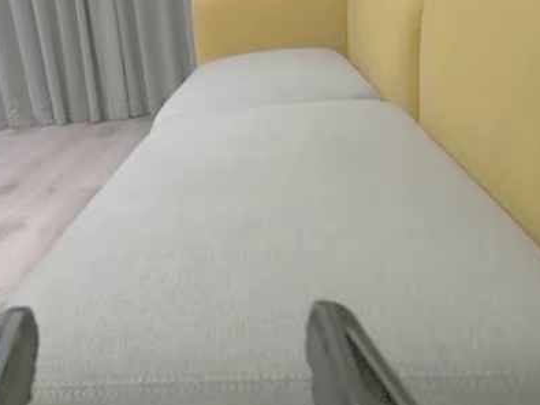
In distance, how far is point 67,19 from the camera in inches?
136.93

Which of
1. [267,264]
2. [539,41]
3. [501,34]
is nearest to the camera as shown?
[267,264]

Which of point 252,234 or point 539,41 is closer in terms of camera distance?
point 252,234

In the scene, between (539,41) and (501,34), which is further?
(501,34)

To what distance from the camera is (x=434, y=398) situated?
507mm

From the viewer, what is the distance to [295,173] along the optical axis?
0.924m

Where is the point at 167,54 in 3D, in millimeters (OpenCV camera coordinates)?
(-535, -762, 3526)

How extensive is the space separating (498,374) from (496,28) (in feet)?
1.940

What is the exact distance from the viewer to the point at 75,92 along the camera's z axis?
3577mm

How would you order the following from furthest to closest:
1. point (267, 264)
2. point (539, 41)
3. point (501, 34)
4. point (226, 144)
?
1. point (226, 144)
2. point (501, 34)
3. point (539, 41)
4. point (267, 264)

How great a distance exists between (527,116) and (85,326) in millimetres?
573

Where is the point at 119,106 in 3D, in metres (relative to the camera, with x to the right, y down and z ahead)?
(-0.809, -0.518, 3.605)

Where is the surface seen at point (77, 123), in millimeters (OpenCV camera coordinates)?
(-1030, -424, 3550)

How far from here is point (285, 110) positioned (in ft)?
4.587

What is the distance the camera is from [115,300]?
600 millimetres

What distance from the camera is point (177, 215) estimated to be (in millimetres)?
784

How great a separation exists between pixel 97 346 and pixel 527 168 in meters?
0.552

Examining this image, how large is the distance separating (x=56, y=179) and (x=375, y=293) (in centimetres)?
210.6

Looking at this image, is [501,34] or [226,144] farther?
[226,144]

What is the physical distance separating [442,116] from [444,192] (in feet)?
1.548

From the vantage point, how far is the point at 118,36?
350.4cm

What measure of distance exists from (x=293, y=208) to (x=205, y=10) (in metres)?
2.075

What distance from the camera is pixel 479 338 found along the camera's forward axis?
540 mm
